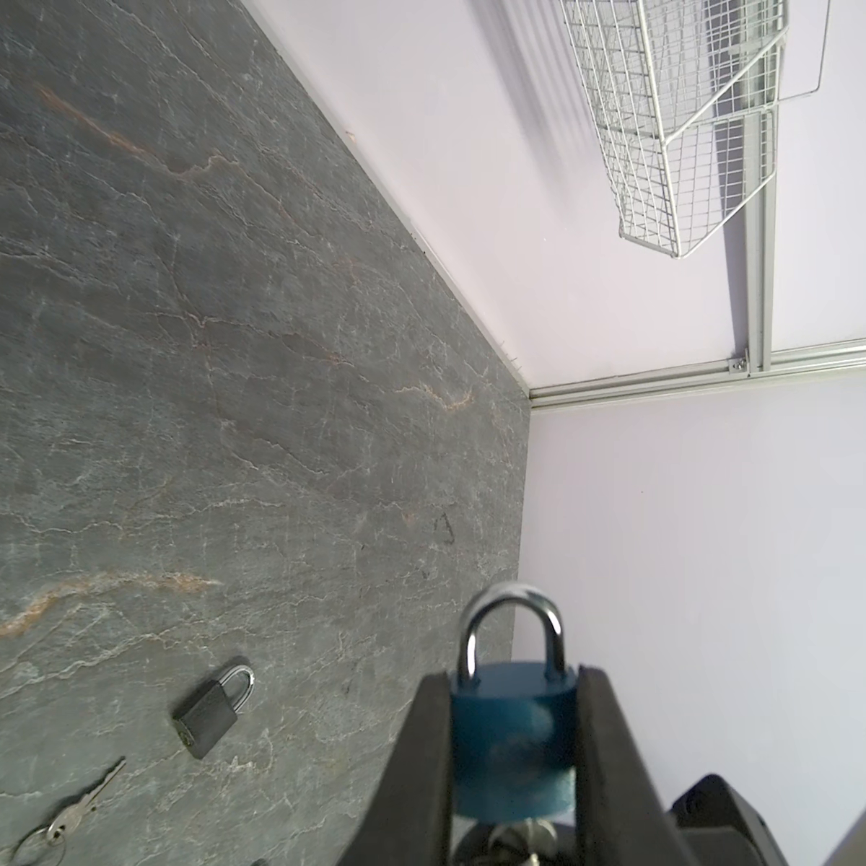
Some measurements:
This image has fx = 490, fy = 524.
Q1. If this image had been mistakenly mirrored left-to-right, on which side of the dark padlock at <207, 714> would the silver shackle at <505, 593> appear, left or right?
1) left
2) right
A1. 1

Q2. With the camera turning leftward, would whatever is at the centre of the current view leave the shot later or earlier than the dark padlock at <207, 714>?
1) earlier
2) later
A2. 1

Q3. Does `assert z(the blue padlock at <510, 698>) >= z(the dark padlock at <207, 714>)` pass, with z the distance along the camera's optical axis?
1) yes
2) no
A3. 2

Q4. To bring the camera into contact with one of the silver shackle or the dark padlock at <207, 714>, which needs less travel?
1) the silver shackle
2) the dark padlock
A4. 1

